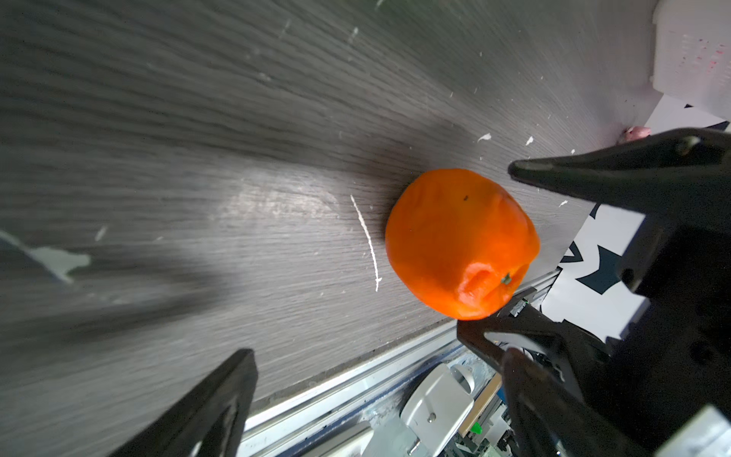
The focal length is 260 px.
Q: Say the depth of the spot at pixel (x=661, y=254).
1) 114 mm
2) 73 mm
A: 1)
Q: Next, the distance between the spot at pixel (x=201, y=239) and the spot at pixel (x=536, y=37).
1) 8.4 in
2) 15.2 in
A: 1)
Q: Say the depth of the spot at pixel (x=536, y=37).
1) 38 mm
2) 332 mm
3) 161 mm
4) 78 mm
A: 3)
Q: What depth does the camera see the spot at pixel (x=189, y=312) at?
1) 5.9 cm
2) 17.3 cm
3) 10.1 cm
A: 3)
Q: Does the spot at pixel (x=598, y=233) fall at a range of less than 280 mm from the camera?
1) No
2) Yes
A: 1)
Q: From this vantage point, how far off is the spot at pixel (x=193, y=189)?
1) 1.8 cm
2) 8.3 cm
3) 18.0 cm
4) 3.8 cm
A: 2)
